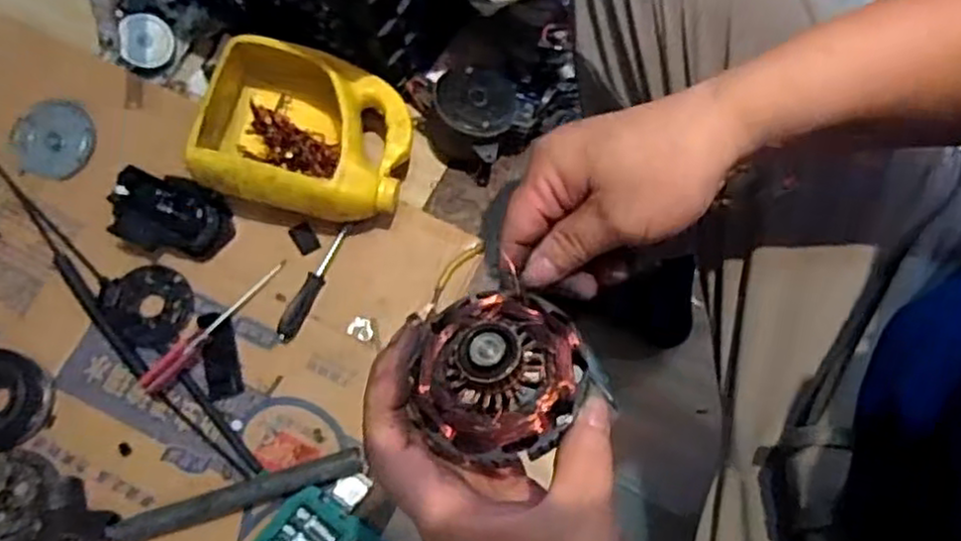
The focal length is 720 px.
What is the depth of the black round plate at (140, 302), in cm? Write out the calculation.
Edges: (98, 307), (195, 307)
Actual span across the view: about 11.3 cm
Span in the image = 195 - 98 = 97 px
Distance = focal length * actual span / span in the image = 720 * 11.3 / 97 = 83.9 cm
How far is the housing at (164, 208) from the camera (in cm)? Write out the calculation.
Edges: (109, 202), (235, 232)
Actual span across the view: about 15.0 cm
Span in the image = sqrt((235 - 109)^2 + (232 - 202)^2) = 130 px
Distance = focal length * actual span / span in the image = 720 * 15.0 / 130 = 83.1 cm
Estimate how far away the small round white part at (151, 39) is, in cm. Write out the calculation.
Edges: (146, 12), (146, 73)
Actual span across the view: about 7.7 cm
Span in the image = 73 - 12 = 61 px
Distance = focal length * actual span / span in the image = 720 * 7.7 / 61 = 90.9 cm
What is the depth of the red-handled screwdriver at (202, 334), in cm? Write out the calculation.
Edges: (281, 261), (149, 396)
Actual span across the view: about 21.5 cm
Span in the image = sqrt((281 - 149)^2 + (396 - 261)^2) = 189 px
Distance = focal length * actual span / span in the image = 720 * 21.5 / 189 = 81.9 cm
